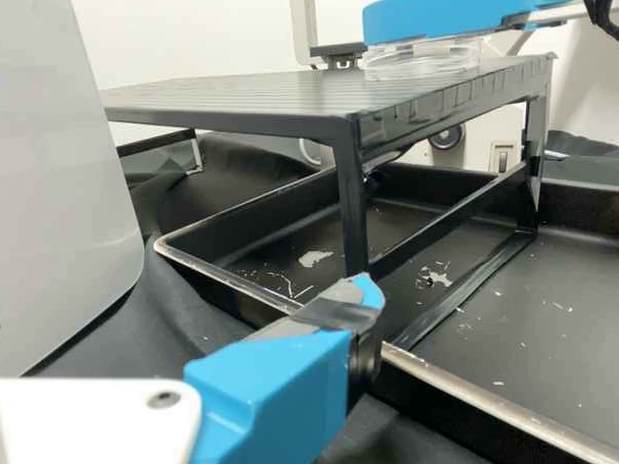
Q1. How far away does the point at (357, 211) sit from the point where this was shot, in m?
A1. 0.226 m

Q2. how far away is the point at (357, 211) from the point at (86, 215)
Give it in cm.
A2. 22.1 cm

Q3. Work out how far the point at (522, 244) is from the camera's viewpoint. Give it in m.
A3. 0.400 m

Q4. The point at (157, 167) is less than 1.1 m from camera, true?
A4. Yep

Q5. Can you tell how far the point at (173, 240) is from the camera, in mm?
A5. 391 mm

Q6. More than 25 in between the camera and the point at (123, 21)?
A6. Yep

